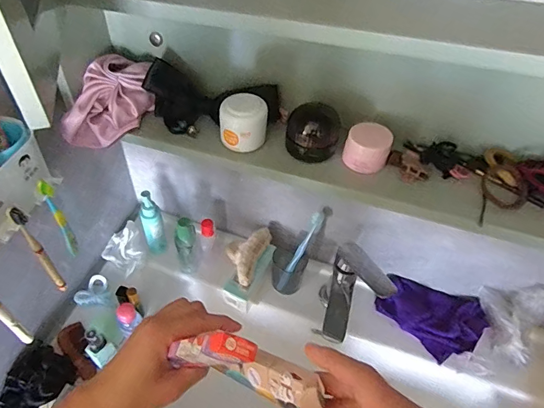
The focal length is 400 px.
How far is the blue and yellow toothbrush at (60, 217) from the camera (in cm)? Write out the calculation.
Opposite edges: (40, 179), (77, 253)
Actual size parallel to the image plane ≈ 10.5 cm
Size in pixels = √((77 - 40)² + (253 - 179)²) = 83 px
Depth = focal length · actual size / size in pixels = 400 · 10.5 / 83 = 50.6 cm
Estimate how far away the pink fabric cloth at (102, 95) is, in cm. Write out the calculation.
Opposite edges: (108, 53), (108, 147)
Actual size parallel to the image plane ≈ 12.8 cm
Size in pixels = 147 - 53 = 94 px
Depth = focal length · actual size / size in pixels = 400 · 12.8 / 94 = 54.5 cm
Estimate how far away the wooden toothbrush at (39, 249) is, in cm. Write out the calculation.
Opposite edges: (11, 207), (67, 288)
Actual size parallel to the image plane ≈ 12.2 cm
Size in pixels = √((67 - 11)² + (288 - 207)²) = 98 px
Depth = focal length · actual size / size in pixels = 400 · 12.2 / 98 = 49.8 cm
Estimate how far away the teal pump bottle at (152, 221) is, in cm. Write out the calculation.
Opposite edges: (144, 190), (161, 253)
Actual size parallel to the image plane ≈ 12.4 cm
Size in pixels = √((161 - 144)² + (253 - 190)²) = 65 px
Depth = focal length · actual size / size in pixels = 400 · 12.4 / 65 = 76.3 cm
